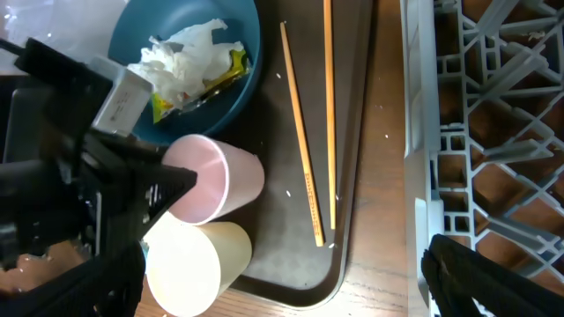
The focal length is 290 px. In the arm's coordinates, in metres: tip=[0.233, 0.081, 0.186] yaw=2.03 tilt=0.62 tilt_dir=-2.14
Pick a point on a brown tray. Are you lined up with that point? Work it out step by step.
Brown tray: pixel (294, 273)
Going straight down, the gripper lands at: (349, 212)
Error right in the picture ≈ -0.057 m
Error up in the picture ≈ -0.065 m
Picture right, in the arm's axes = (cos(yaw), sin(yaw)) = (cos(2.03), sin(2.03)) = (-0.443, 0.896)
Picture up, in the arm's axes = (-sin(yaw), cos(yaw)) = (-0.896, -0.443)
Move = error right · picture right + error up · picture up = -0.057 · (-0.443, 0.896) + (-0.065) · (-0.896, -0.443) = (0.083, -0.022) m
Goal = tip + move = (0.233, 0.081) + (0.083, -0.022) = (0.316, 0.059) m
Distance to move = √(0.083² + (-0.022)²) = 0.086 m
Lined up (within 0.02 m)? 0.086 ≥ 0.02, so no
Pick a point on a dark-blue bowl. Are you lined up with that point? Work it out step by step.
Dark-blue bowl: pixel (153, 18)
Going straight down, the gripper lands at: (349, 212)
Error right in the picture ≈ -0.225 m
Error up in the picture ≈ 0.225 m
Picture right, in the arm's axes = (cos(yaw), sin(yaw)) = (cos(2.03), sin(2.03)) = (-0.443, 0.896)
Picture up, in the arm's axes = (-sin(yaw), cos(yaw)) = (-0.896, -0.443)
Move = error right · picture right + error up · picture up = -0.225 · (-0.443, 0.896) + 0.225 · (-0.896, -0.443) = (-0.102, -0.301) m
Goal = tip + move = (0.233, 0.081) + (-0.102, -0.301) = (0.131, -0.220) m
Distance to move = √((-0.102)² + (-0.301)²) = 0.318 m
Lined up (within 0.02 m)? 0.318 ≥ 0.02, so no
